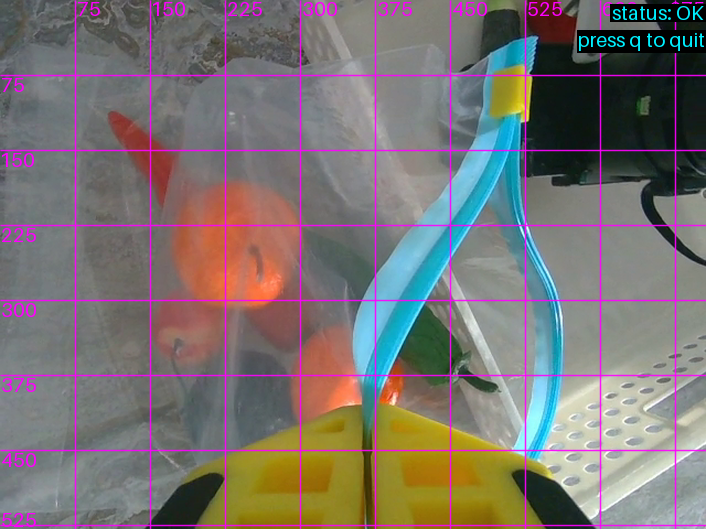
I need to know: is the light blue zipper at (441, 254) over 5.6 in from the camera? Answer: No.
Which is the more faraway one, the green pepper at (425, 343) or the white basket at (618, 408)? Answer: It would be the white basket.
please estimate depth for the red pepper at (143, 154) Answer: 10.7 in.
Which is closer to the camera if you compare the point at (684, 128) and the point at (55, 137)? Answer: Looks like the point at (684, 128).
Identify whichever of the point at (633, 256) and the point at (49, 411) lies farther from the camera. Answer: Looks like the point at (633, 256).
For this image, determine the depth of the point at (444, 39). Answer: About 12.4 in.
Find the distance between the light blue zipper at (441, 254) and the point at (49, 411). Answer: Around 10.6 in, point to point.
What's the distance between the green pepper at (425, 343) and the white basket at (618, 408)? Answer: 6.2 in
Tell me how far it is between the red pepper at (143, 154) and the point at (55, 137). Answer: I'd say 2.1 in.
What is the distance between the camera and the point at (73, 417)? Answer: It's 9.8 in away.
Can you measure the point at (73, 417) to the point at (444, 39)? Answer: ~13.7 in
